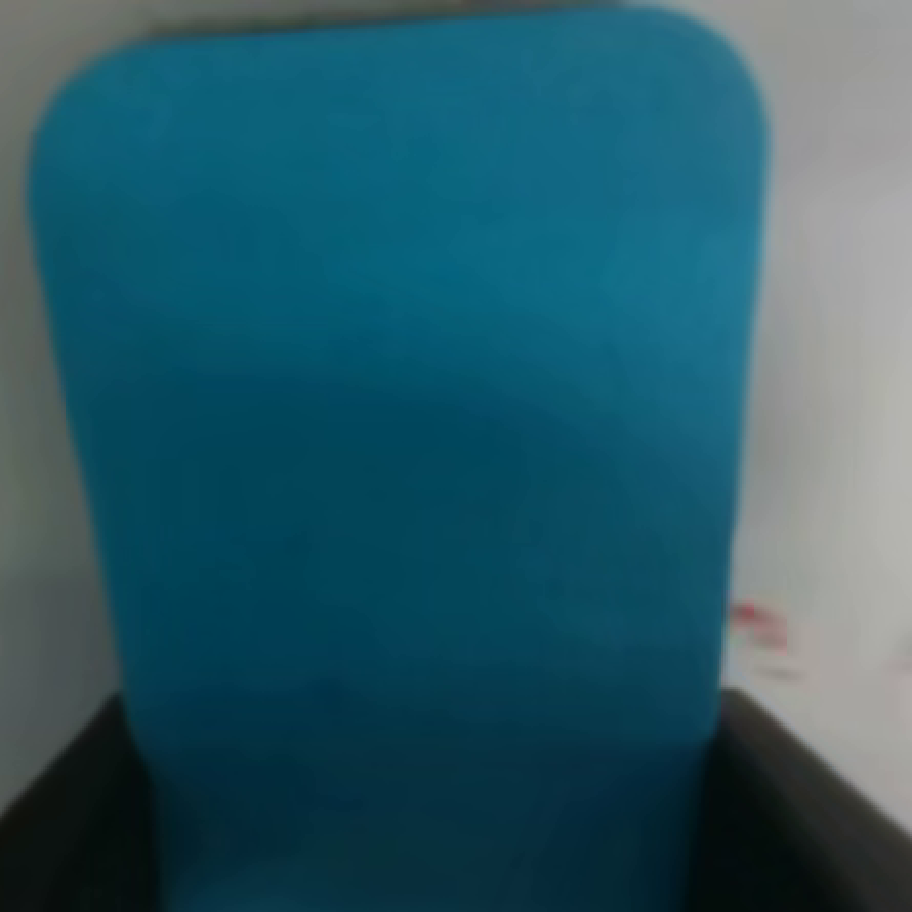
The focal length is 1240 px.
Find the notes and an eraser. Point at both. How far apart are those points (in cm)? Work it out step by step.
Notes: at (757, 622), depth: about 11.5 cm
Eraser: at (400, 494), depth: about 9.4 cm
Difference across the image: about 3.6 cm
Depth difference = 11.5 - 9.4 = 2.1 cm
Straight-line distance = sqrt(difference across the image^2 + depth difference^2) = sqrt(3.6^2 + 2.1^2) = 4.2 cm
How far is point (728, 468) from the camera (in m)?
0.093
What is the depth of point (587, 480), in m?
0.094
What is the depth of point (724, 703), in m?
0.104
